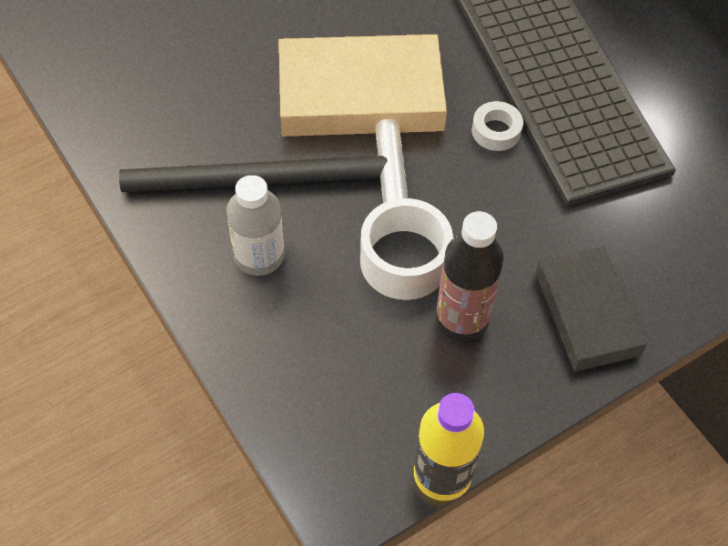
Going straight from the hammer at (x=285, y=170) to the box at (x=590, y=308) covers 0.35 m.
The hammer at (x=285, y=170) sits 1.22 m from the camera.
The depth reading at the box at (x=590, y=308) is 1.13 m.
